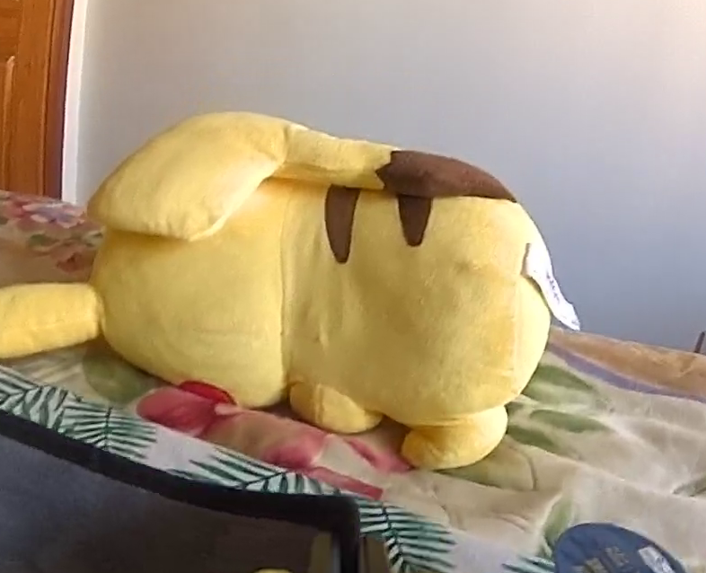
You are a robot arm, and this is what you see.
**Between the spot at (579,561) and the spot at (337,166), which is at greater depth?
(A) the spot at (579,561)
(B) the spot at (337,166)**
B

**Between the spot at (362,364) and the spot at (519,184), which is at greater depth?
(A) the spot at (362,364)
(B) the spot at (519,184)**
B

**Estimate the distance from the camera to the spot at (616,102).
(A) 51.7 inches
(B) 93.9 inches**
A

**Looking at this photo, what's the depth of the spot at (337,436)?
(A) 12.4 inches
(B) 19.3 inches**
B

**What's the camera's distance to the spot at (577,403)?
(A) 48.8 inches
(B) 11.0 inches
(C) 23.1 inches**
C

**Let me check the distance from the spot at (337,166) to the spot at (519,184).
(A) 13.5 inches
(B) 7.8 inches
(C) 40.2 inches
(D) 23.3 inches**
C

